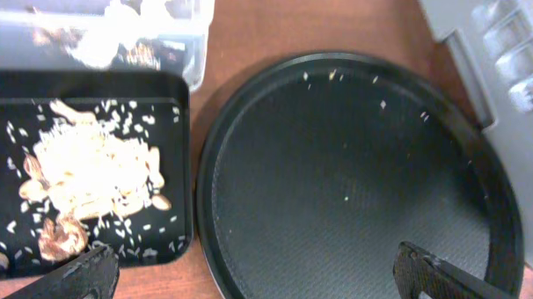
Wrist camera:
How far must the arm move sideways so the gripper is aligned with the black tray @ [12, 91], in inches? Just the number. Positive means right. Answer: -9.7
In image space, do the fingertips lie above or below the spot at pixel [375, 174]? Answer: below
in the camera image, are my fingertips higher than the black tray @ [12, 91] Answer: no
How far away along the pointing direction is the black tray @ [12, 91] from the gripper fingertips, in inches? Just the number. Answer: 8.4
